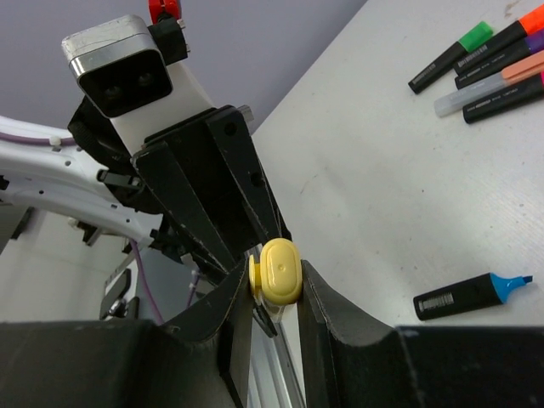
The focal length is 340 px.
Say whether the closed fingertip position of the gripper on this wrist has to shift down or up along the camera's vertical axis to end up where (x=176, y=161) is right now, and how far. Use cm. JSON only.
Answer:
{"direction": "up", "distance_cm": 4.5}

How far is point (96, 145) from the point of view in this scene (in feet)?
0.822

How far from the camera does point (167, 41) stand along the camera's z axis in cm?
16.5

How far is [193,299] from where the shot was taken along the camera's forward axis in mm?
648

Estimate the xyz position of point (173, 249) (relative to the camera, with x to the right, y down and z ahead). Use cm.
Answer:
(-15.5, 5.9, 49.2)

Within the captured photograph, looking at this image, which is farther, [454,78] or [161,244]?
[161,244]

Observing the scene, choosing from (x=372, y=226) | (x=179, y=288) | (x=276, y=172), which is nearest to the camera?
(x=372, y=226)

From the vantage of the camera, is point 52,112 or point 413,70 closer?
point 413,70

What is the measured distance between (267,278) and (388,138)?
1.272 feet

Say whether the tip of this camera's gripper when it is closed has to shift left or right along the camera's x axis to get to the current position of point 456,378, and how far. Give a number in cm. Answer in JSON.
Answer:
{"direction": "right", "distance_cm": 1.7}

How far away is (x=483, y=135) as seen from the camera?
1.155ft

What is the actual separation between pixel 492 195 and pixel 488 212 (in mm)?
18

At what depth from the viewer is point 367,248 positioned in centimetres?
40.0

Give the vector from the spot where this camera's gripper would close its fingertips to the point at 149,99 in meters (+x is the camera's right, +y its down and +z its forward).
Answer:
(-0.071, -0.079, 0.036)

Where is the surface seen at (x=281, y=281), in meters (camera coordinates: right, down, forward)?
(0.001, 0.024, 0.109)

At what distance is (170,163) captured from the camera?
184 millimetres

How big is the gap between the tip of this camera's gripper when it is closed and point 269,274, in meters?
0.039

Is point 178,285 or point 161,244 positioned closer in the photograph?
point 161,244

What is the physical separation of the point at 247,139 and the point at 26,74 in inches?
24.17

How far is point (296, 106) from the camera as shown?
0.658 meters

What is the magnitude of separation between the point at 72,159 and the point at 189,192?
0.694 ft

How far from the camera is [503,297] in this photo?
0.887 feet

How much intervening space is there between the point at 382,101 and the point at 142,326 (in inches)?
20.19

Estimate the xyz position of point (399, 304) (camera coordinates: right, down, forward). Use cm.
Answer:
(12.4, 9.9, 34.4)

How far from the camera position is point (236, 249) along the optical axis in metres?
0.239

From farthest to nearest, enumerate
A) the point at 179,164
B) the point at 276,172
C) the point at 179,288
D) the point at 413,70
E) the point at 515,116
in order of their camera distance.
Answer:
the point at 179,288 → the point at 276,172 → the point at 413,70 → the point at 515,116 → the point at 179,164

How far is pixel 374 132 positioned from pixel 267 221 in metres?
0.335
